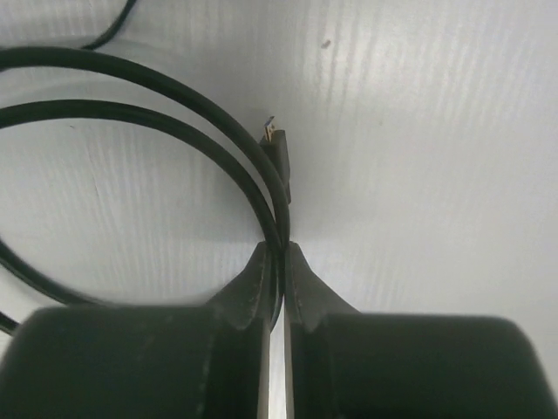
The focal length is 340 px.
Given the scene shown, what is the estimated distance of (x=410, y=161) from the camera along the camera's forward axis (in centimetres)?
15.0

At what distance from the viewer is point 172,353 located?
0.03m

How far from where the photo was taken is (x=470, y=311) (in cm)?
20.0

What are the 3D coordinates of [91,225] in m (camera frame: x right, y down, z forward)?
(-0.085, 0.008, 0.152)

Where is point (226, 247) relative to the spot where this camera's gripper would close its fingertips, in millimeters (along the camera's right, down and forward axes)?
(-24, 1, 12)

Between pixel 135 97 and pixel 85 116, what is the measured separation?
20 mm

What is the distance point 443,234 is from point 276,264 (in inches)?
3.59

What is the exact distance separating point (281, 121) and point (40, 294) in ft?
0.48

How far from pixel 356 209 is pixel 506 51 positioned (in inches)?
3.38

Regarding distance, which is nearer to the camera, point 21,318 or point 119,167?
point 119,167

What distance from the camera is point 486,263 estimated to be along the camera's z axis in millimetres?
183

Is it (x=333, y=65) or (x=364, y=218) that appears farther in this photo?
(x=364, y=218)

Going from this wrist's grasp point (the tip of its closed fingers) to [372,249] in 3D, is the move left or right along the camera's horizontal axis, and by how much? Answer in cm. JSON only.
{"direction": "right", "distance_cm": 4.8}

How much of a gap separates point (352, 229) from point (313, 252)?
0.02 metres

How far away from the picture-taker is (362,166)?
0.487 feet

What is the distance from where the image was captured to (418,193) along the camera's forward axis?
15.7 cm

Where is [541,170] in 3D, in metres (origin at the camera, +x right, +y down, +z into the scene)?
(0.125, -0.017, 0.159)

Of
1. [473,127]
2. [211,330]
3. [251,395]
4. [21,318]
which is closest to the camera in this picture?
[211,330]

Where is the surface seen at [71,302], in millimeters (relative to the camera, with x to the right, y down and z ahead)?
(-106, 48, 169)

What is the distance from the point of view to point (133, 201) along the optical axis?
0.484ft

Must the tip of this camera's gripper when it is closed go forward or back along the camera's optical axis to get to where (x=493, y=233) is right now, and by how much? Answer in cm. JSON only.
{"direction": "forward", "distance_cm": 2.4}

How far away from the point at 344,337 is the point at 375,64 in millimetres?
124

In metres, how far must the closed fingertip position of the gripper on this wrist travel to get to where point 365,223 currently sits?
0.05

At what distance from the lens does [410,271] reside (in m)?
0.18

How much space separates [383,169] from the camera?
15.0cm

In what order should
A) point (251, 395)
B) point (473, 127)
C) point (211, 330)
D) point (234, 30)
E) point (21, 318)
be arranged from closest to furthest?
1. point (211, 330)
2. point (251, 395)
3. point (234, 30)
4. point (473, 127)
5. point (21, 318)

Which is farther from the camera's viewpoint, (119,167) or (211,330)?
(119,167)
